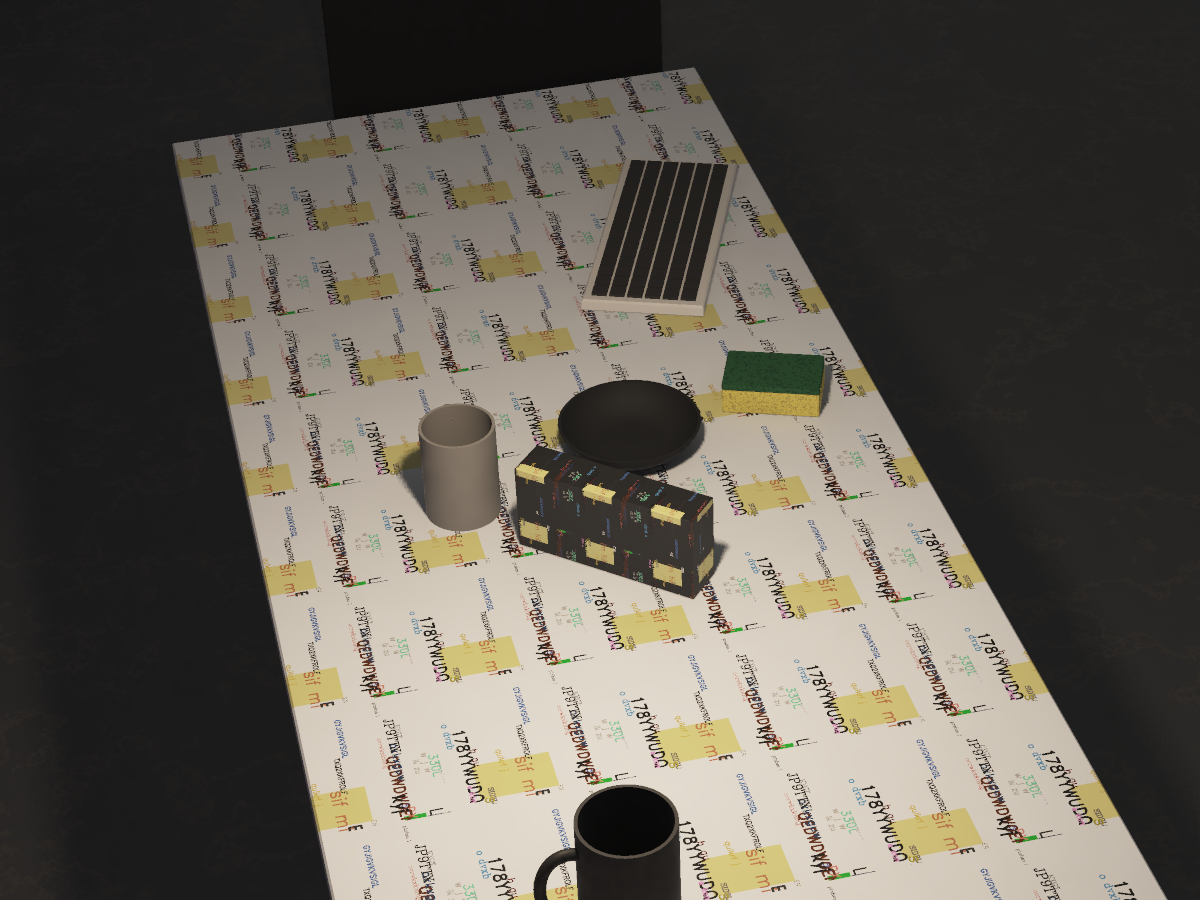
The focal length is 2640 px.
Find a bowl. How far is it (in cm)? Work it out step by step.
Position in the image: (629, 423)
Opposite edges: (558, 425), (699, 425)
Apparent size = 699 - 558 = 141 px
Real size ≈ 13.8 cm
Distance = focal length * real size / apparent size = 2640 * 13.8 / 141 = 258.4 cm
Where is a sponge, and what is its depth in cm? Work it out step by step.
Position in the image: (773, 383)
Opposite edges: (722, 380), (823, 386)
Apparent size = sqrt((823 - 722)^2 + (386 - 380)^2) = 101 px
Real size ≈ 10.0 cm
Distance = focal length * real size / apparent size = 2640 * 10.0 / 101 = 261.4 cm
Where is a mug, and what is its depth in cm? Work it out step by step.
Position in the image: (460, 467)
Opposite edges: (455, 404), (464, 530)
Apparent size = sqrt((464 - 455)^2 + (530 - 404)^2) = 126 px
Real size ≈ 11.9 cm
Distance = focal length * real size / apparent size = 2640 * 11.9 / 126 = 249.3 cm
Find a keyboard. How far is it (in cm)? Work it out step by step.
Position in the image: (661, 238)
Opposite edges: (605, 224), (718, 250)
Apparent size = sqrt((718 - 605)^2 + (250 - 224)^2) = 116 px
Real size ≈ 13.3 cm
Distance = focal length * real size / apparent size = 2640 * 13.3 / 116 = 302.7 cm
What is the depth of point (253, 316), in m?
2.81
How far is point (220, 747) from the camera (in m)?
3.36
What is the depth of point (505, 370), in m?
2.71
